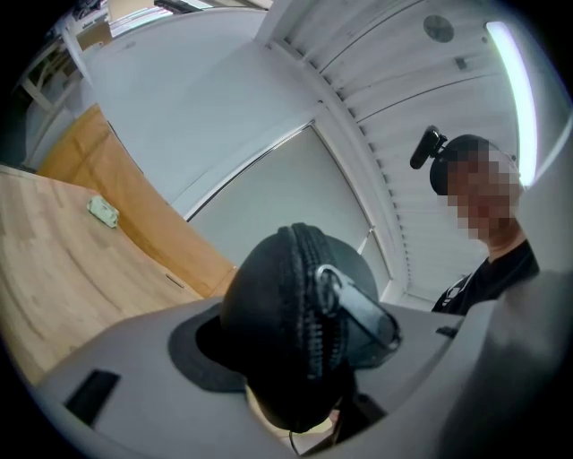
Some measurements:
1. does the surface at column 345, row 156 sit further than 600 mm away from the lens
Yes
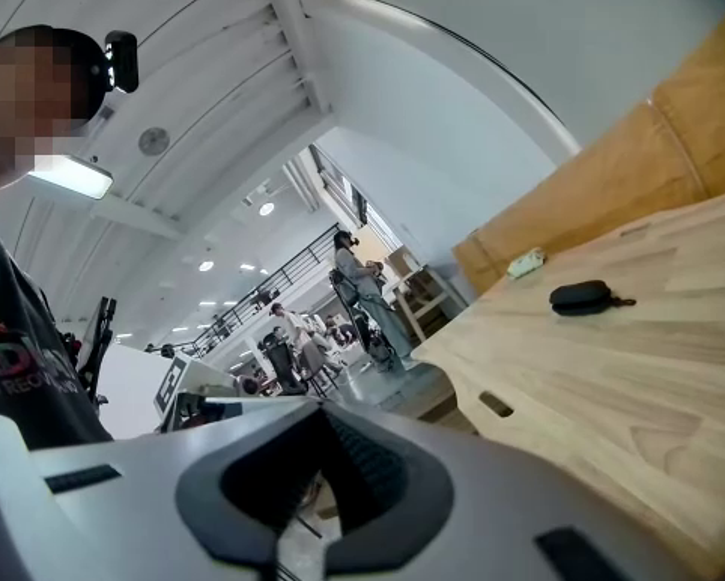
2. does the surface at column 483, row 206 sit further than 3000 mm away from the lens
No
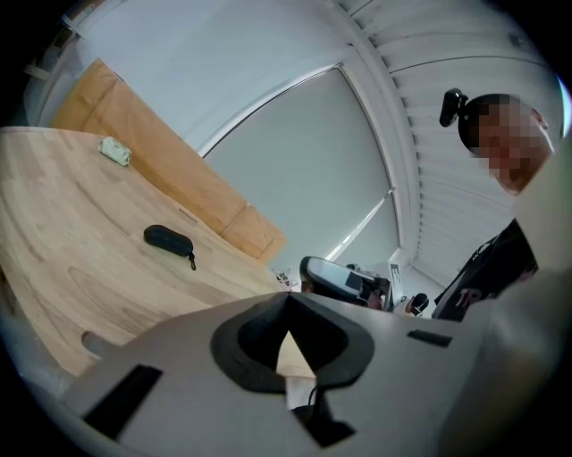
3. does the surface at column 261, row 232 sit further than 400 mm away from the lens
Yes
